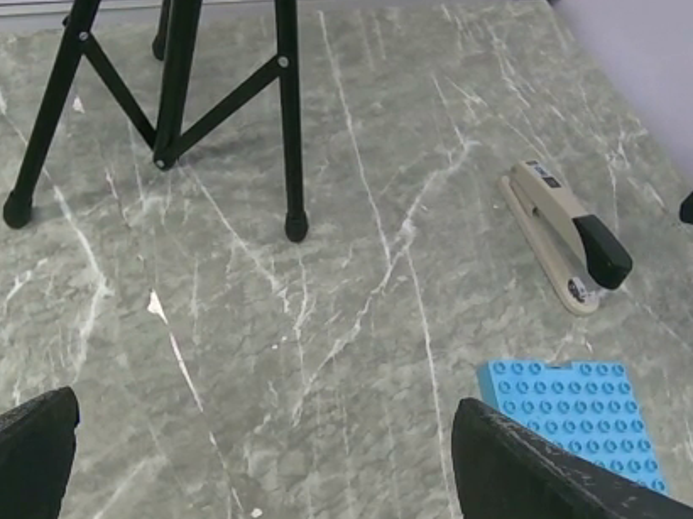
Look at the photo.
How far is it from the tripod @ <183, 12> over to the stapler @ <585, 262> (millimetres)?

Roughly 377 millimetres

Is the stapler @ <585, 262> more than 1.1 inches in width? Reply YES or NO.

YES

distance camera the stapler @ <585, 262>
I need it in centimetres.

Roughly 55.7 centimetres

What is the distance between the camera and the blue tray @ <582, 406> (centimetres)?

Roughly 51.0 centimetres

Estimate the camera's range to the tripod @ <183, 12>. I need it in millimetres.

Roughly 409 millimetres

